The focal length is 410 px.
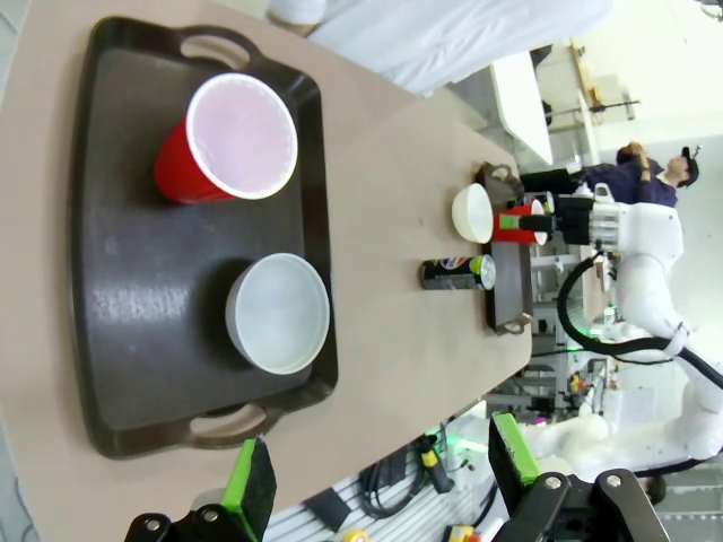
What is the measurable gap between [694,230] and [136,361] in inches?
193.74

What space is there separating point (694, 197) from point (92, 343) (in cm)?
500.4

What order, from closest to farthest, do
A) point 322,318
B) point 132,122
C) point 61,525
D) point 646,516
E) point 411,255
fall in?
point 646,516
point 61,525
point 132,122
point 322,318
point 411,255

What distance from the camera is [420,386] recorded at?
689 mm

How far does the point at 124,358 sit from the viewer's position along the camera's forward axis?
31.7 centimetres

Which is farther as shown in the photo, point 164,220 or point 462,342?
point 462,342

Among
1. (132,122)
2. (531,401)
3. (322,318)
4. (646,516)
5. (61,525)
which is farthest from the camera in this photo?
(531,401)

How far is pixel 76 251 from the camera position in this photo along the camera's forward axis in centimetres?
28.1

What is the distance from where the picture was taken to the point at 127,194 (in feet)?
1.06

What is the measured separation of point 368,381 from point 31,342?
44.3 centimetres

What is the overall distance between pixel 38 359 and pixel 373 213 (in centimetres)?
47.4

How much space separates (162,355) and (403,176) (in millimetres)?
489

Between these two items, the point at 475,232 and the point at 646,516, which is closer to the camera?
the point at 646,516

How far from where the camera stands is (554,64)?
4.18 meters

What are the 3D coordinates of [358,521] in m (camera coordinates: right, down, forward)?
(0.013, 0.548, 0.821)

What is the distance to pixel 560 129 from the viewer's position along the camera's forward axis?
168.14 inches

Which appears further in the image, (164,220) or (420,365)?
(420,365)

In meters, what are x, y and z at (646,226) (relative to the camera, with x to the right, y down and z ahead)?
(0.464, -0.084, 0.528)

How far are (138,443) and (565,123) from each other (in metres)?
5.21

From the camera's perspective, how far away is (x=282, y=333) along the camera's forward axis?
1.409 feet

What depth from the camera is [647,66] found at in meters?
3.41

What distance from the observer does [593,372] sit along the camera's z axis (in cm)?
286.4

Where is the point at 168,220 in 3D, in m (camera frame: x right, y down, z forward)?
(-0.173, -0.056, 0.357)
